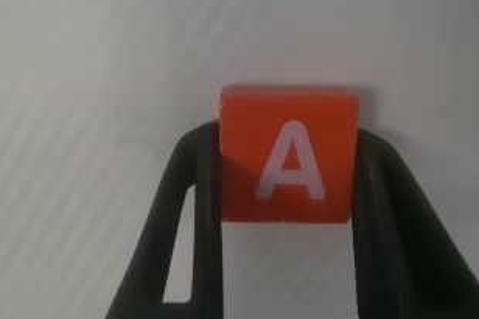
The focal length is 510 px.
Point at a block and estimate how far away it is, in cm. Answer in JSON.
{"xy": [288, 154], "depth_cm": 11.2}
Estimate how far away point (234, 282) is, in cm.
13.8
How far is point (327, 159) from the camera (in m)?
0.112
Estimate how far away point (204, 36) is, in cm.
11.9
